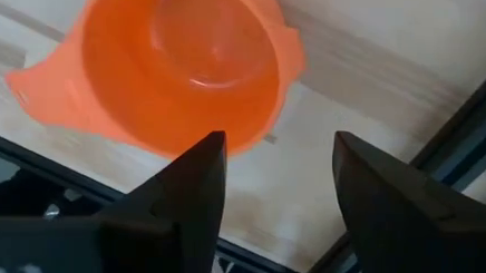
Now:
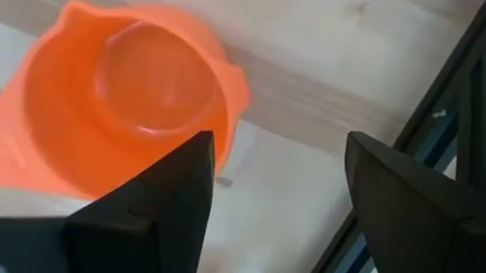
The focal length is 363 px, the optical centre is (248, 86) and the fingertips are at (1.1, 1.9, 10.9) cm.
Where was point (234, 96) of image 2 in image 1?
[287, 60]
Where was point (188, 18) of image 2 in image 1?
out of view
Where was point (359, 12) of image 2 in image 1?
out of view
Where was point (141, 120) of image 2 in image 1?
[193, 73]
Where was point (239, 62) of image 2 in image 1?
[295, 23]
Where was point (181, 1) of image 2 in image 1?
out of view
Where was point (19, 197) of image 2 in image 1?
[81, 133]
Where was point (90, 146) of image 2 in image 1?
[145, 94]
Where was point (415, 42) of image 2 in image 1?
out of view
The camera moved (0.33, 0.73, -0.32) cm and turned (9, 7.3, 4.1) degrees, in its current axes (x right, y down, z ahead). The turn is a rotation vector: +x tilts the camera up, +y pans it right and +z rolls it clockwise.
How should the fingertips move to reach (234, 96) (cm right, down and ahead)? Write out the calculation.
In image 1: (287, 60)
Lens distortion: small
Without the rotation = (287, 60) rotated by (-9, -7.3, -4.1) degrees = (241, 116)
Parallax in y = 116 − 96 = 20 px
Pixels from centre = 116 − 86 = 30 px
Depth = (focal length × move down − pixels from centre × move ahead) ÷ parallax = (363 × 0.73 − 30 × (-0.32)) ÷ 20 = (264.99 − (-9.6)) ÷ 20 = 274.59 ÷ 20 = 13.7 cm
Right of the camera = (x − centre x) × depth ÷ focal length = (234 − 248) × 13.7 ÷ 363 = -0.5 cm
Down from the camera = (y − centre y) × depth ÷ focal length = (96 − 86) × 13.7 ÷ 363 = 0.4 cm
From the fingertips = (right, down, depth) − fingertips = (-0.5, 0.4, 13.7) − (1.1, 1.9, 10.9) = (-1.6, -1.5, 2.8) cm
Would the fingertips close on that exact spot? no
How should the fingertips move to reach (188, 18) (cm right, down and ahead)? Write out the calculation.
In image 1: out of view, so can't triangulate
Estimated depth ≈ 16.1 cm
Right of the camera = (x − centre x) × depth ÷ focal length = (188 − 248) × 16.1 ÷ 363 = -2.7 cm
Down from the camera = (y − centre y) × depth ÷ focal length = (18 − 86) × 16.1 ÷ 363 = -3.0 cm
From the fingertips = (right, down, depth) − fingertips = (-2.7, -3.0, 16.1) − (1.1, 1.9, 10.9) = (-3.8, -4.9, 5.2) cm
Would the fingertips close on that exact spot? no
